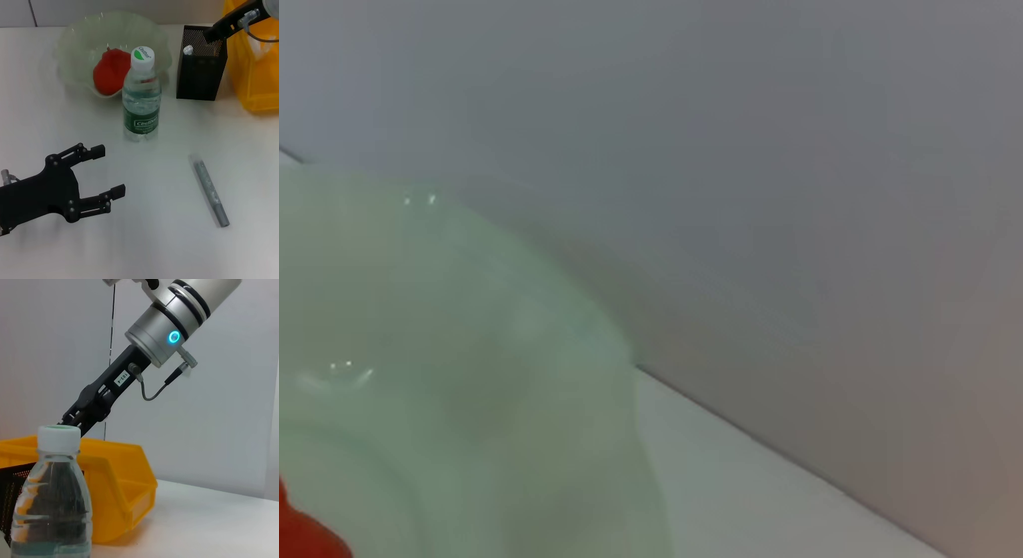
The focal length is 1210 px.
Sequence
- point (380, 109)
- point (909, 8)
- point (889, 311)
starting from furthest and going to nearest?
point (380, 109), point (889, 311), point (909, 8)

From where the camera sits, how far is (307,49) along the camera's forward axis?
0.413 meters

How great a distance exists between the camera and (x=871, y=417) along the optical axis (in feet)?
1.234

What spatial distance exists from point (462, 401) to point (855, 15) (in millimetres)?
174

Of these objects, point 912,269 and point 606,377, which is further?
point 606,377

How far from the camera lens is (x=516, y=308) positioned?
0.401 meters

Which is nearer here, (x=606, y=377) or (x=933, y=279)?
(x=933, y=279)

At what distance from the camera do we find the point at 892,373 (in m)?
0.360

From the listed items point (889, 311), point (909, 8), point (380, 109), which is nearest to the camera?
point (909, 8)

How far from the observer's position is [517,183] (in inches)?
15.63

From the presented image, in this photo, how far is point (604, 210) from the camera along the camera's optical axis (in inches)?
15.07

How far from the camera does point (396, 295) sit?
390mm

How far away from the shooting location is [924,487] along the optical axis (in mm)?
383

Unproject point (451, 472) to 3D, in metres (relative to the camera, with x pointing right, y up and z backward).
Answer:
(-0.062, -0.061, -0.375)

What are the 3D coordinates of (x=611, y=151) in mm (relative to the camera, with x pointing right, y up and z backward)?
(-12, 38, -366)

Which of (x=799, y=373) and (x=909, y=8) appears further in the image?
(x=799, y=373)

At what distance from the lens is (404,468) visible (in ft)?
1.223

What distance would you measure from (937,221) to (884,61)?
46mm

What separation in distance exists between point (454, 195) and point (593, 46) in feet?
0.312

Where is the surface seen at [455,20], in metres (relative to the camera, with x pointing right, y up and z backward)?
(-0.059, 0.078, -0.369)

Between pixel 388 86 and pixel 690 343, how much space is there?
13.2cm

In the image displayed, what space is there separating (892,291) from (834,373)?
4.1cm

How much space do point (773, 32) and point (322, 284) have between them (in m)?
0.170
